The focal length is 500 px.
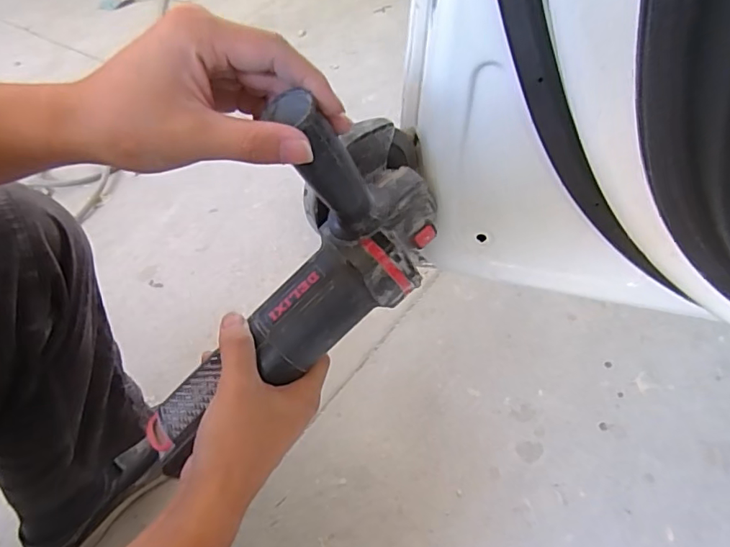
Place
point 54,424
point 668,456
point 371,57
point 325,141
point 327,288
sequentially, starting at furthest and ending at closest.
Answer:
point 371,57 > point 668,456 > point 54,424 > point 327,288 > point 325,141

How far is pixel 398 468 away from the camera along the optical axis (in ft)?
2.25

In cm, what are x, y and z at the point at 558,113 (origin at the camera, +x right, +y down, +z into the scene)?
(11.9, -9.8, 30.9)

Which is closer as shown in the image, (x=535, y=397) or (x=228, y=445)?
(x=228, y=445)

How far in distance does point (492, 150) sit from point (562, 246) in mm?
103

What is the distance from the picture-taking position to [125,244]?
105.6 centimetres

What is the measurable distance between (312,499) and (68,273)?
1.427 feet

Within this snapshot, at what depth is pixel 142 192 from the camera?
3.833 feet

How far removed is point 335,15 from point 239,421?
5.905 feet

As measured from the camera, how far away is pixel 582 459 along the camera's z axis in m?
0.66

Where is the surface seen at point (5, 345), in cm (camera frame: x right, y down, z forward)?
(-26.3, 5.2, 36.8)

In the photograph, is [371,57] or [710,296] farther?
[371,57]

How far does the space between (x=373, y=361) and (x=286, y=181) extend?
1.667ft

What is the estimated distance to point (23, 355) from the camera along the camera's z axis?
378 millimetres

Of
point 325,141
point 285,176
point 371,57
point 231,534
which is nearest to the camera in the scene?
point 325,141

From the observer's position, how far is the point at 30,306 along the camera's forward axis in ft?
1.22

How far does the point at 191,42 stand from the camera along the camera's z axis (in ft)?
0.80

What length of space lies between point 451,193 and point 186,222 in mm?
815

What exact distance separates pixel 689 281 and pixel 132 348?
2.750ft

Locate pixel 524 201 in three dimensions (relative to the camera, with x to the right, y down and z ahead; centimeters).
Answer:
(12.3, -5.6, 39.0)

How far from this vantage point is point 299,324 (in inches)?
13.96

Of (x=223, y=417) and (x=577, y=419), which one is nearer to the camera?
(x=223, y=417)

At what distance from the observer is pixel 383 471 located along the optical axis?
26.92 inches
